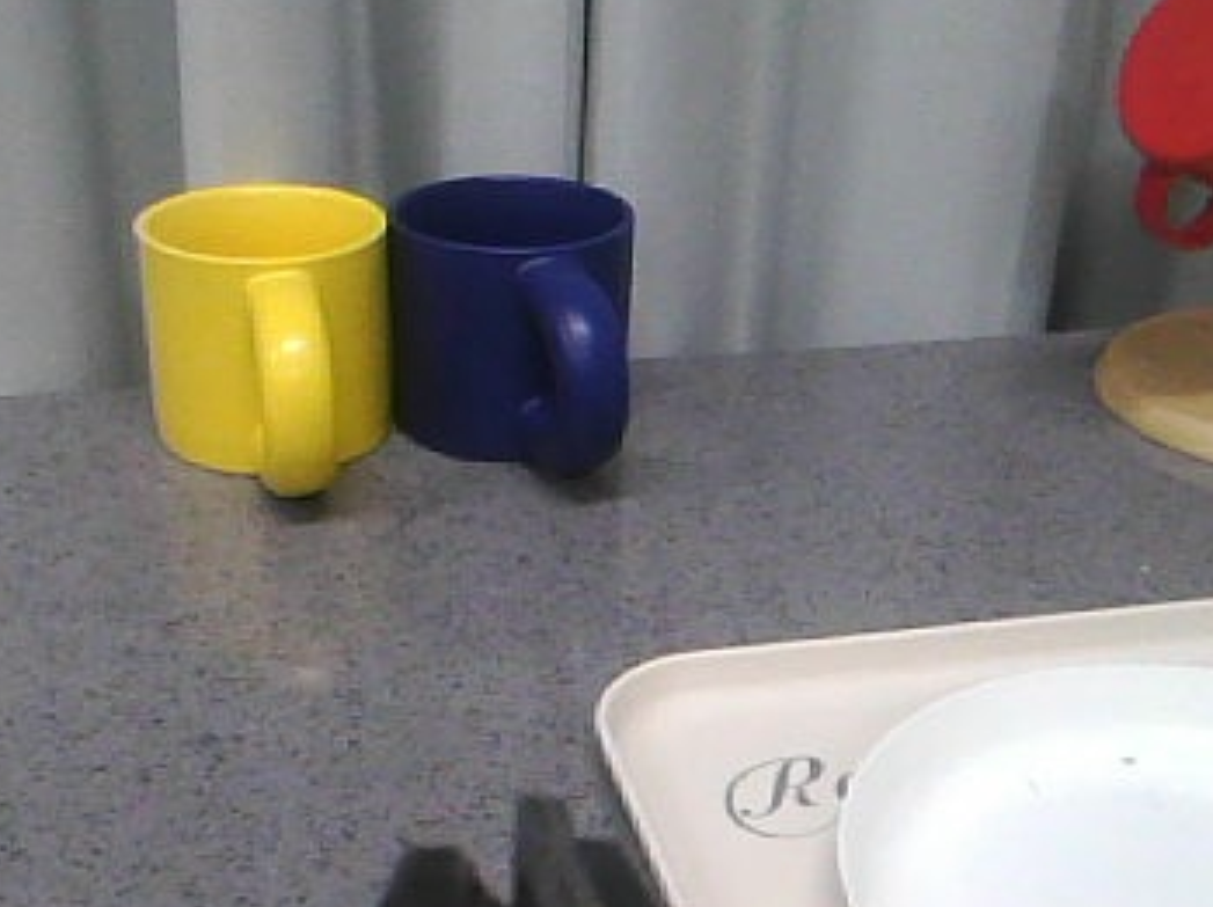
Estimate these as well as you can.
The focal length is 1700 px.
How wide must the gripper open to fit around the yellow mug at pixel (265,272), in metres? The yellow mug at pixel (265,272): about 0.083 metres.
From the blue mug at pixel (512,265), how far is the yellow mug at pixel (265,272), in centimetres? About 8.2 centimetres.
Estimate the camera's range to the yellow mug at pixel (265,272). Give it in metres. Somewhere near 0.564 metres.
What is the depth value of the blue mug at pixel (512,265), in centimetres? Its depth is about 57.2 centimetres.
